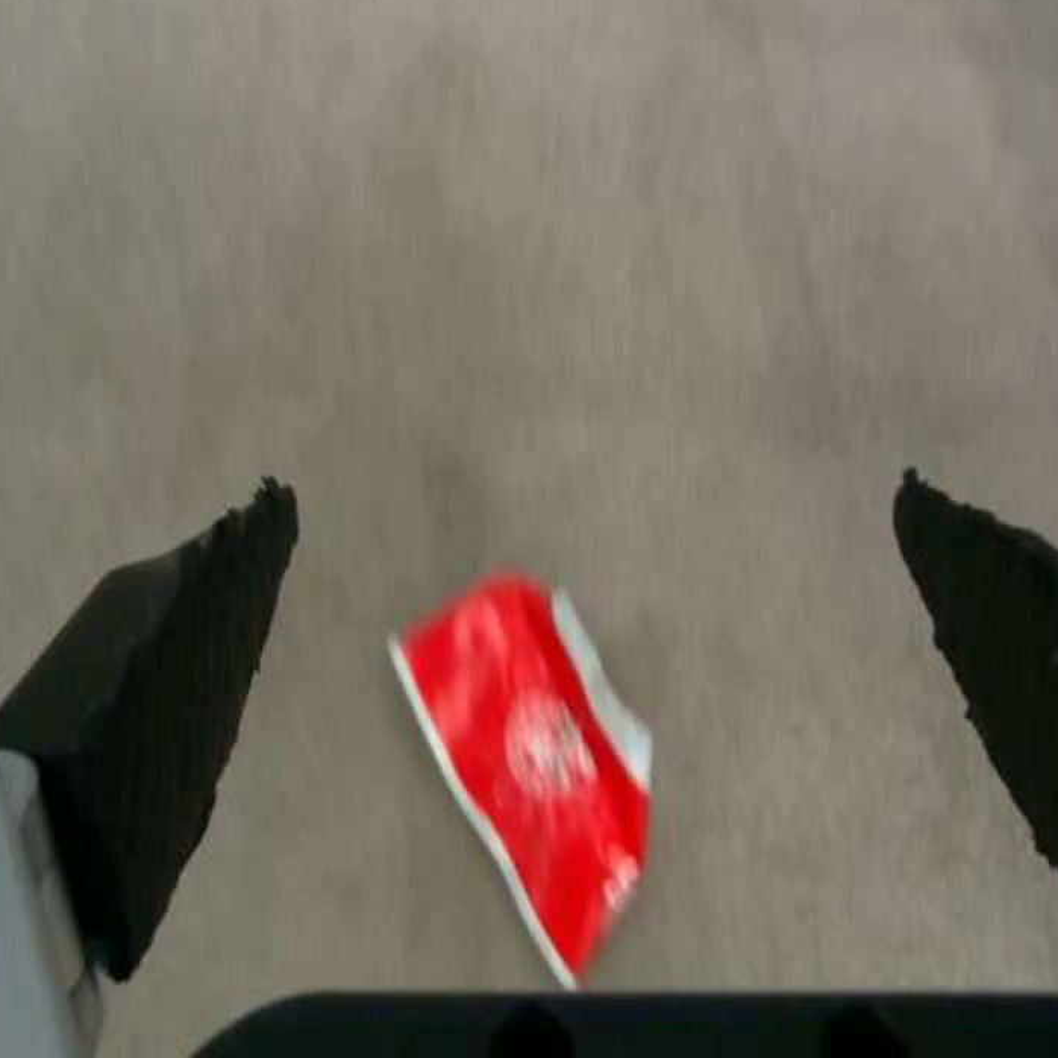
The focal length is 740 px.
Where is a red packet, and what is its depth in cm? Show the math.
Position in the image: (541, 752)
Opposite edges: (468, 817), (640, 722)
Apparent size = sqrt((640 - 468)^2 + (817 - 722)^2) = 196 px
Real size: about 9.8 cm
Depth = focal length * real size / apparent size = 740 * 9.8 / 196 = 37.0 cm
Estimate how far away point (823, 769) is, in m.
0.44
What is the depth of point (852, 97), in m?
0.70
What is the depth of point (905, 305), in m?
0.61
